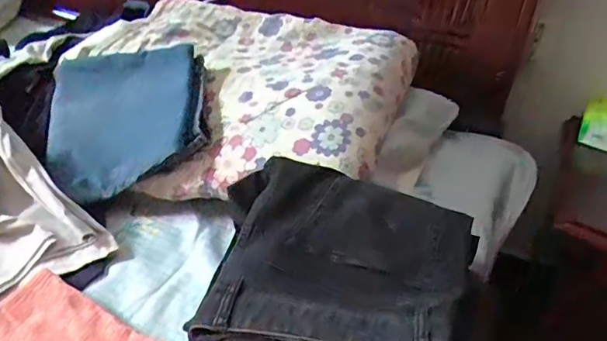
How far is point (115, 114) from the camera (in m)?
0.752
